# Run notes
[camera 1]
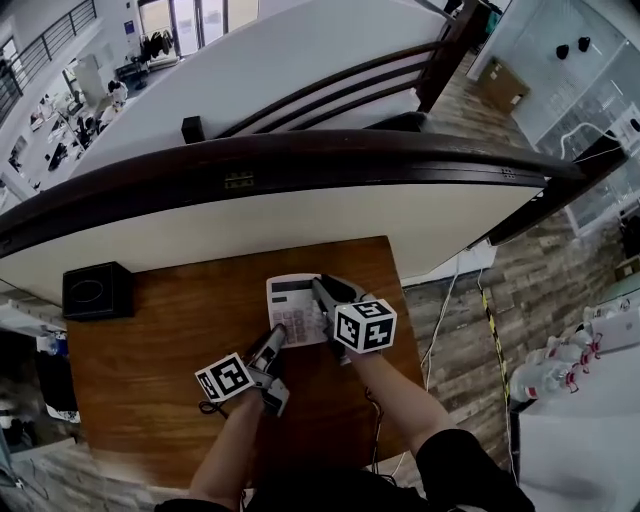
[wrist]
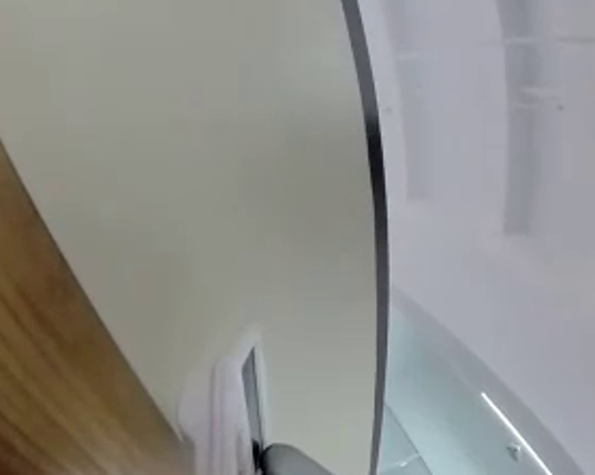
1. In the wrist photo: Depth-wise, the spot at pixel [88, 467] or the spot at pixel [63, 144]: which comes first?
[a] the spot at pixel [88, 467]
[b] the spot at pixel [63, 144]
a
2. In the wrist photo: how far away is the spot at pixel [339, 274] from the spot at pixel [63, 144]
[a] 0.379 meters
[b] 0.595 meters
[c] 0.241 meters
c
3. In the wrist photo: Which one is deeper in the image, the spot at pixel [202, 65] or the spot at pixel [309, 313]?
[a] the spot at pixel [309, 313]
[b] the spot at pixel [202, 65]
a
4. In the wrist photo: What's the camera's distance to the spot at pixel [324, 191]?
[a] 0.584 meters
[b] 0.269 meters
b
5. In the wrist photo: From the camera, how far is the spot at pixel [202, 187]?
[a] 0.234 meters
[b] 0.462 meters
a
